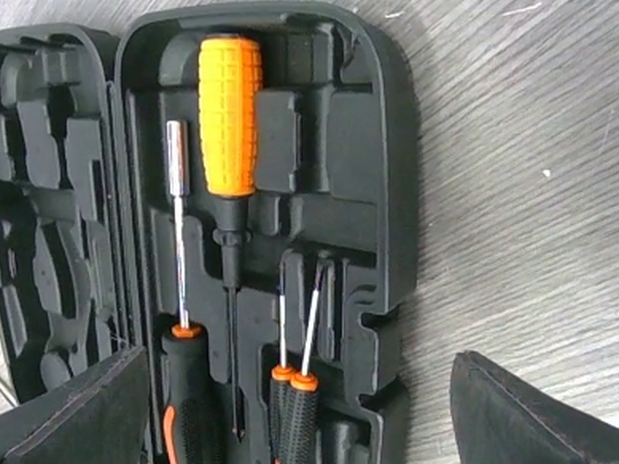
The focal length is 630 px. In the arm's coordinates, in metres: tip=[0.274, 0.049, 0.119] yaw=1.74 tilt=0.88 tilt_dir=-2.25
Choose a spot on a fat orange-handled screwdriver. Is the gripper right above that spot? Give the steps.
Fat orange-handled screwdriver: at (228, 58)
Spot straight below the gripper: (483, 276)
Error right in the image ≈ -0.094 m
Error up in the image ≈ 0.079 m
Image right, in the arm's axes = (cos(yaw), sin(yaw)) = (cos(1.74), sin(1.74)) = (-0.168, 0.986)
Image up, in the arm's axes = (-sin(yaw), cos(yaw)) = (-0.986, -0.168)
Move = error right × image right + error up × image up = -0.094 × (-0.168, 0.986) + 0.079 × (-0.986, -0.168) = (-0.062, -0.106) m
Target = tip + move = (0.274, 0.049) + (-0.062, -0.106) = (0.212, -0.057) m
Distance to move = √((-0.062)² + (-0.106)²) = 0.123 m
Lined up (within 0.02 m)? 0.123 ≥ 0.02, so no
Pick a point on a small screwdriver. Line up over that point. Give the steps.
Small screwdriver: at (193, 439)
Spot straight below the gripper: (483, 276)
Error right in the image ≈ -0.133 m
Error up in the image ≈ -0.099 m
Image right, in the arm's axes = (cos(yaw), sin(yaw)) = (cos(1.74), sin(1.74)) = (-0.168, 0.986)
Image up, in the arm's axes = (-sin(yaw), cos(yaw)) = (-0.986, -0.168)
Move = error right × image right + error up × image up = -0.133 × (-0.168, 0.986) + (-0.099) × (-0.986, -0.168) = (0.120, -0.115) m
Target = tip + move = (0.274, 0.049) + (0.120, -0.115) = (0.394, -0.066) m
Distance to move = √(0.120² + (-0.115)²) = 0.166 m
Already lined up (within 0.02 m)? 0.166 ≥ 0.02, so no
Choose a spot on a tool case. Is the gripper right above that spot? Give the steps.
Tool case: at (69, 104)
Spot straight below the gripper: (483, 276)
Error right in the image ≈ -0.232 m
Error up in the image ≈ 0.065 m
Image right, in the arm's axes = (cos(yaw), sin(yaw)) = (cos(1.74), sin(1.74)) = (-0.168, 0.986)
Image up, in the arm's axes = (-sin(yaw), cos(yaw)) = (-0.986, -0.168)
Move = error right × image right + error up × image up = -0.232 × (-0.168, 0.986) + 0.065 × (-0.986, -0.168) = (-0.025, -0.240) m
Target = tip + move = (0.274, 0.049) + (-0.025, -0.240) = (0.249, -0.191) m
Distance to move = √((-0.025)² + (-0.240)²) = 0.241 m
Lined up (within 0.02 m)? 0.241 ≥ 0.02, so no
